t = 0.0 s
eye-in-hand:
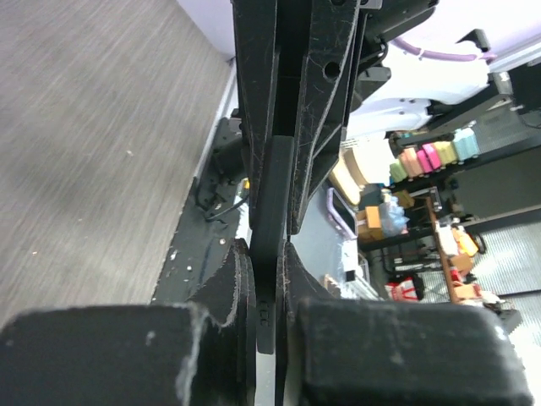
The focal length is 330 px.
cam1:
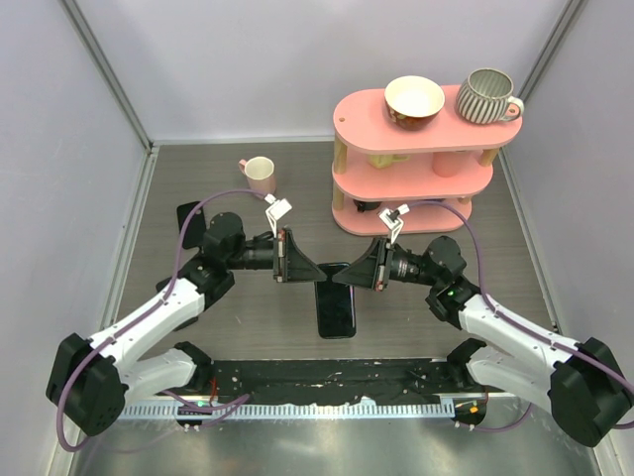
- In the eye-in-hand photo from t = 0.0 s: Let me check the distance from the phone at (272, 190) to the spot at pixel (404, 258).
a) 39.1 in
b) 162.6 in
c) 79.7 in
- b
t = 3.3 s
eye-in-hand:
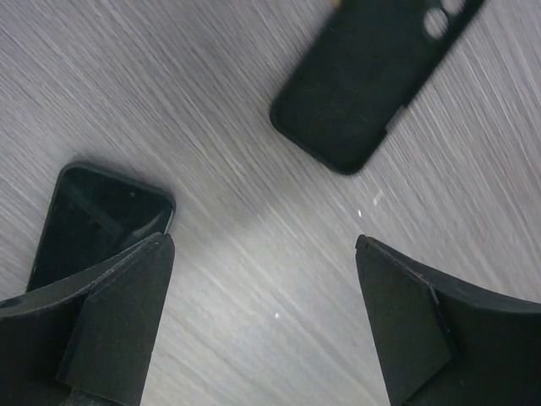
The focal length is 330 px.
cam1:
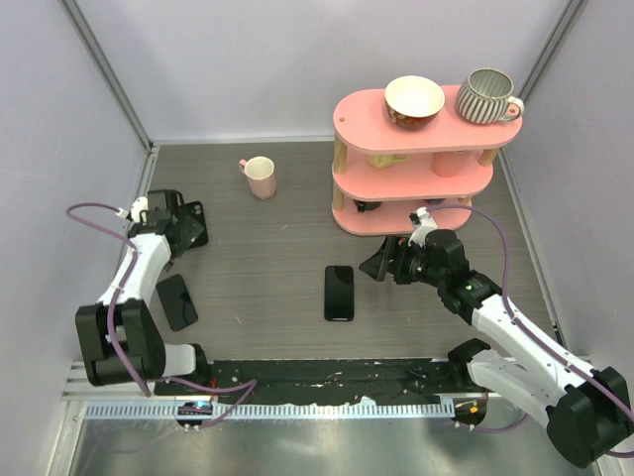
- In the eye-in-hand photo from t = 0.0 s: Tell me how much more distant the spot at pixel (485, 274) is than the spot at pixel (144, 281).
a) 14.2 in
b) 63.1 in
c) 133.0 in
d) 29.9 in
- c
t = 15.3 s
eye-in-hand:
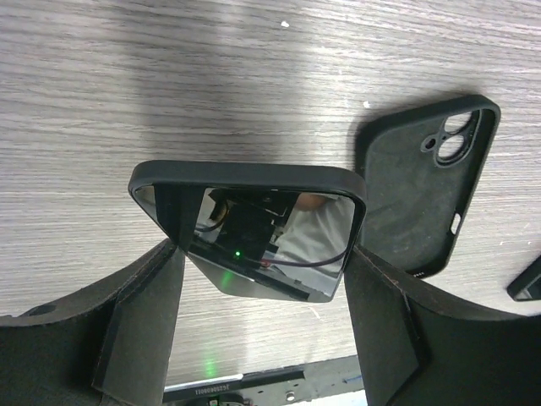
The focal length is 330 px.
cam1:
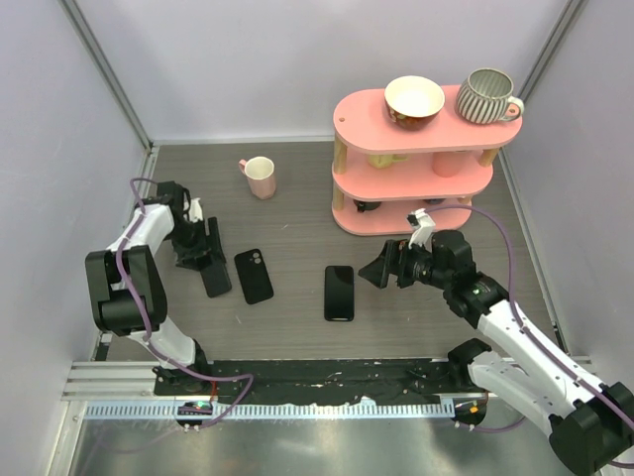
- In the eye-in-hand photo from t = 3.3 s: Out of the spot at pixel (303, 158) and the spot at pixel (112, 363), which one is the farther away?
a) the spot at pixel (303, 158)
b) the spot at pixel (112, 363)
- a
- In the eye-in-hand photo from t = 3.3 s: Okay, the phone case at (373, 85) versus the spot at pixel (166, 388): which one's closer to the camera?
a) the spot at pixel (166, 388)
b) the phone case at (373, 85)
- b
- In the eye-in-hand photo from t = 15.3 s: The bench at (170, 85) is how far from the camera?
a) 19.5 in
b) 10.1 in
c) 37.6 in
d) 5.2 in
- d
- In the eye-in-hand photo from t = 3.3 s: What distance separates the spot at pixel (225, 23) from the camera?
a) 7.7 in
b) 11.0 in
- a
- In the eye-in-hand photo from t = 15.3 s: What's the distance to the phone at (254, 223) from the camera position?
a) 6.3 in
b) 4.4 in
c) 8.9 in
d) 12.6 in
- b
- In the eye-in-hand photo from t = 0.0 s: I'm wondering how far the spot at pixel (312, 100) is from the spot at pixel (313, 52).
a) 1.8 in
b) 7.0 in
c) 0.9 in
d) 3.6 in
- c
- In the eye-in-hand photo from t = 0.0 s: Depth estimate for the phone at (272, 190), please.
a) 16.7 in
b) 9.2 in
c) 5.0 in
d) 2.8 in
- c
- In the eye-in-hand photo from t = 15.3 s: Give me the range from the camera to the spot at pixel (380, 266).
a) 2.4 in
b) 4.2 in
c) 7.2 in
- b
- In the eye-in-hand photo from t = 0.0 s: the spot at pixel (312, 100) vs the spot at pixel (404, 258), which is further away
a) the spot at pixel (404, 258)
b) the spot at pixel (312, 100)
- a
